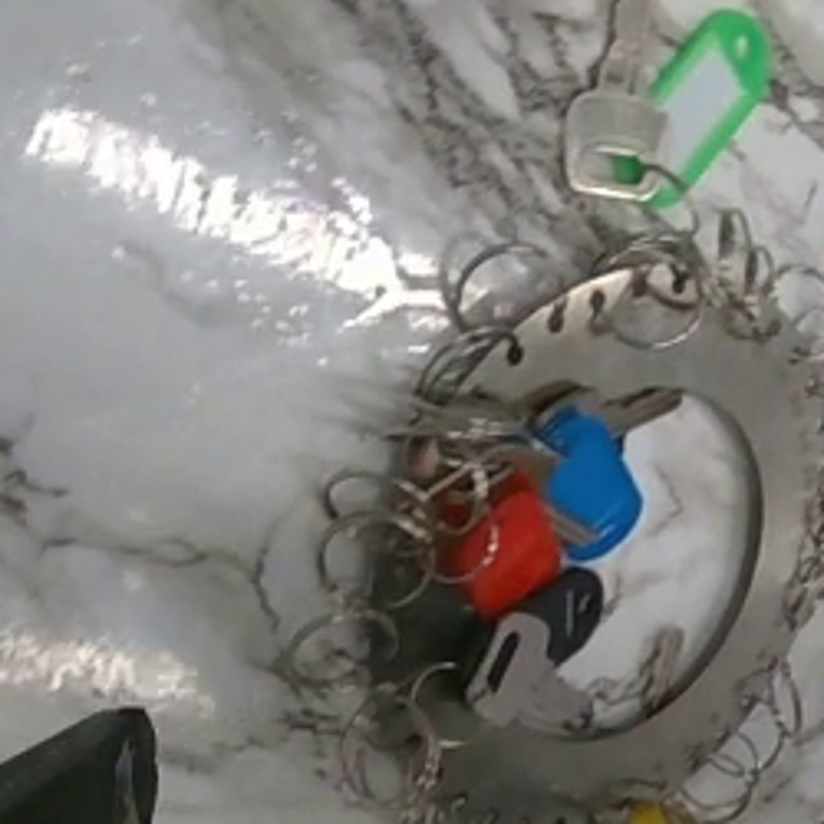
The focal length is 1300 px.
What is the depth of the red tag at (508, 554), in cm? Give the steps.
Real span ~ 2.2 cm
Edge pixels: (468, 595), (545, 518)
Span in pixels = sqrt((545 - 468)**2 + (595 - 518)**2) = 109 px
Depth = focal length * real span / span in pixels = 1300 * 2.2 / 109 = 26.2 cm
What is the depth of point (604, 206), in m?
0.27
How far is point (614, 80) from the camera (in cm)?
26.1
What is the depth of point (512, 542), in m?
0.26
